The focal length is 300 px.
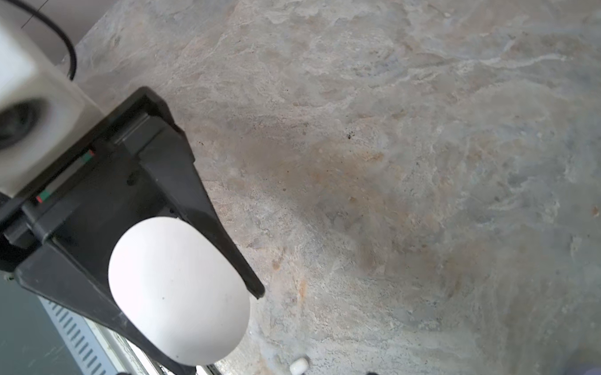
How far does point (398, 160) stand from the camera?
1.362 ft

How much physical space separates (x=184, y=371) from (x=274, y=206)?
298mm

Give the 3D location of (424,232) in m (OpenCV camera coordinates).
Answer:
(0.139, 0.052, 0.383)

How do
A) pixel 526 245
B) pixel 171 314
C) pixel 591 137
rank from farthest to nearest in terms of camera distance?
pixel 591 137, pixel 526 245, pixel 171 314

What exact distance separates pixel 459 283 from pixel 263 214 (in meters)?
0.234

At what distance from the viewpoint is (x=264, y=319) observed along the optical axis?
0.350m

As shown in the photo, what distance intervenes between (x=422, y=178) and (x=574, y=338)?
202mm

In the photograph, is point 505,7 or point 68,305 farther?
point 505,7

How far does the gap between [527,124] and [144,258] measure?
0.463 metres

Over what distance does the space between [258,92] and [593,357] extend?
0.467 m

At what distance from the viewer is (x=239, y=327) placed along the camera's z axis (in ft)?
0.346

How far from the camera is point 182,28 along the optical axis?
0.520 metres

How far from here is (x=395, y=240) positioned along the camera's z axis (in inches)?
14.96

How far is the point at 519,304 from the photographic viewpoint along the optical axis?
1.161 ft

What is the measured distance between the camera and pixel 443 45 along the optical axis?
470mm

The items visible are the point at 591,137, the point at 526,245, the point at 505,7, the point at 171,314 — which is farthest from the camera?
the point at 505,7

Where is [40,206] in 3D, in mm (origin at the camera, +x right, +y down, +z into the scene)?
(-107, 7, 104)

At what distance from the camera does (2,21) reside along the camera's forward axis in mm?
54

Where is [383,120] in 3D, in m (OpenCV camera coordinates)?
(0.102, -0.079, 0.436)

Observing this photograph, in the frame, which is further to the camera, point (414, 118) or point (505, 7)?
point (505, 7)

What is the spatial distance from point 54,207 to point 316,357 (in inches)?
12.33

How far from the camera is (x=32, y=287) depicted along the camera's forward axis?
3.68 inches
